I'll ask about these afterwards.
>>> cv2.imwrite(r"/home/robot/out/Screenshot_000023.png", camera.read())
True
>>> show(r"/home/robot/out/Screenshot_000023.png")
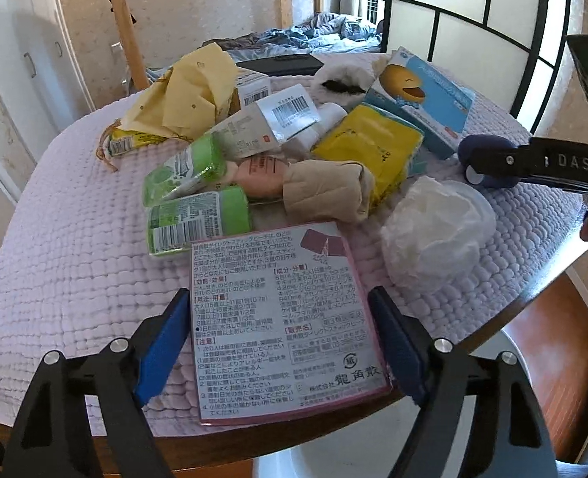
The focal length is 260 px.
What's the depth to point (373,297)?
Estimated at 11.1 cm.

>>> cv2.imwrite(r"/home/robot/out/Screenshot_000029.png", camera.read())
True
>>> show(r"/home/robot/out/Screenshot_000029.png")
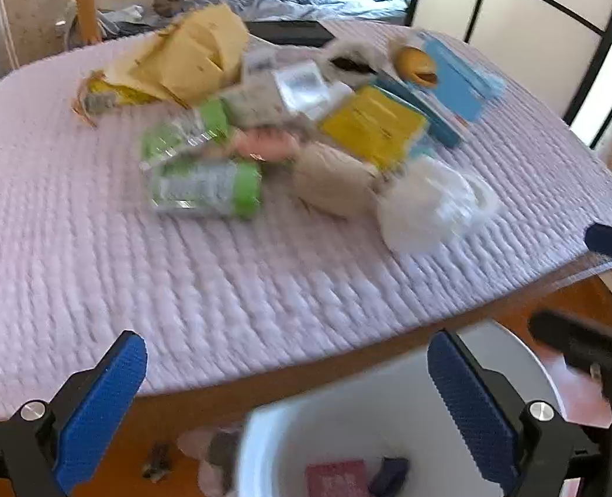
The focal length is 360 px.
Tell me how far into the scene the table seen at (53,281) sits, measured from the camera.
It's about 16.5 cm away.

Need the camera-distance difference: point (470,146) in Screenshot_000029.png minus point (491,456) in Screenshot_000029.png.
by 22.1 cm

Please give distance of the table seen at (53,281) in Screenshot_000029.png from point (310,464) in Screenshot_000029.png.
Estimated: 39.3 cm.

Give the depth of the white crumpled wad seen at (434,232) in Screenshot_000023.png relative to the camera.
Close to 10.1 cm.

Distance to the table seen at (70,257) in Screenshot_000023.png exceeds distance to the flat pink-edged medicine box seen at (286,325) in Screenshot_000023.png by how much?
3.6 cm.

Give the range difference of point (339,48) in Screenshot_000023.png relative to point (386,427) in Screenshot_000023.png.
I'd say 106.1 cm.

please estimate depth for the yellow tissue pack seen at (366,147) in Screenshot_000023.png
15.5 cm.

